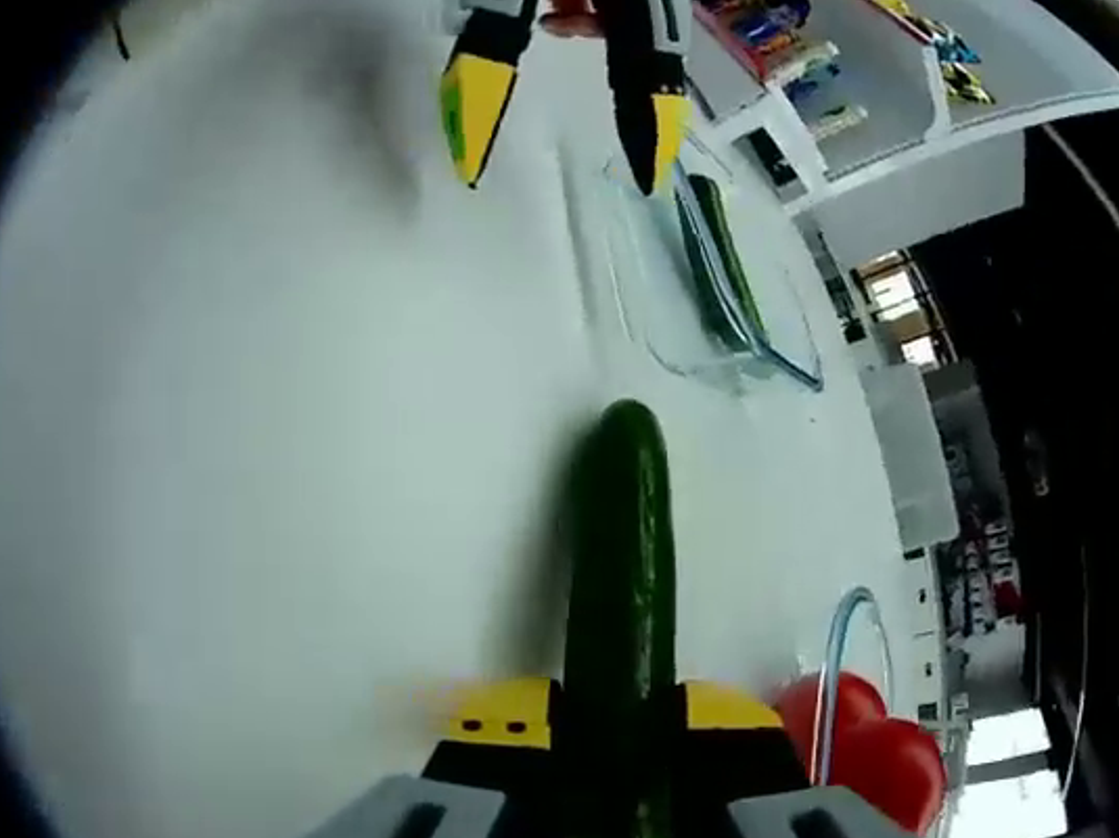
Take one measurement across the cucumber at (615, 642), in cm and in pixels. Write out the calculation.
Actual size: about 2.8 cm
Edges: (567, 641), (672, 645)
Apparent size = sqrt((672 - 567)^2 + (645 - 641)^2) = 105 px
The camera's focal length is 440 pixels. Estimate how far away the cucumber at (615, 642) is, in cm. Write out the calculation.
Depth = focal length * actual size / apparent size = 440 * 2.8 / 105 = 11.7 cm
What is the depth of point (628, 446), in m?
0.144
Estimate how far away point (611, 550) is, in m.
0.123
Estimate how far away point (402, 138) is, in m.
0.133
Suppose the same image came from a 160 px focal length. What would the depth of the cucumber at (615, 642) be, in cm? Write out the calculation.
Depth = focal length * actual size / apparent size = 160 * 2.8 / 105 = 4.3 cm
